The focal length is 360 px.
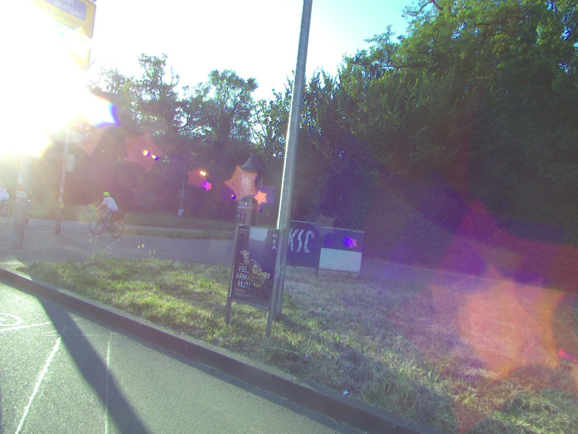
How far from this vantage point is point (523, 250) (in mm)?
13331

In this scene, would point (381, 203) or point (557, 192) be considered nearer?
point (557, 192)

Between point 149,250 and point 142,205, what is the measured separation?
1379 inches

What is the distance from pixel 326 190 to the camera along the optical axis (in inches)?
693

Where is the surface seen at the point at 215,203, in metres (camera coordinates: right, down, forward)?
(-11.68, -2.09, 56.70)

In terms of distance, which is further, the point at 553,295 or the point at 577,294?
the point at 577,294

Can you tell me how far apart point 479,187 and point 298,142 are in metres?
11.5

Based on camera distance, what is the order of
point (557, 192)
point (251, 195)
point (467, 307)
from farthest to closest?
point (251, 195)
point (557, 192)
point (467, 307)

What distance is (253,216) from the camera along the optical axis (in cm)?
2287

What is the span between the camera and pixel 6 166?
111 ft

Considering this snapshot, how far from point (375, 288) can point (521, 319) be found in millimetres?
2734

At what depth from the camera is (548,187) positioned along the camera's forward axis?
525 inches

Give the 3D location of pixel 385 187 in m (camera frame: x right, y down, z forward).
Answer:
(4.47, -1.29, 16.56)

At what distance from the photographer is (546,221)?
12.9 meters

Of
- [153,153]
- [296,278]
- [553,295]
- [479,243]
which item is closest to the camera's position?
[296,278]

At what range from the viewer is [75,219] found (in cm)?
2147

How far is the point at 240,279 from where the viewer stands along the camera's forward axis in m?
7.29

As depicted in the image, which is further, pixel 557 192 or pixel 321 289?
pixel 557 192

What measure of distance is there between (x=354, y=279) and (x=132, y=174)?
37.3 meters

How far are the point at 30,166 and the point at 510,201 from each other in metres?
40.8

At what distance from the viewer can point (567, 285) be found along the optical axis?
41.6 ft

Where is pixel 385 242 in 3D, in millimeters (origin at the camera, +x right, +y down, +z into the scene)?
(4197, 1050, 15463)

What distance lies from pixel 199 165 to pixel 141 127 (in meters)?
11.4
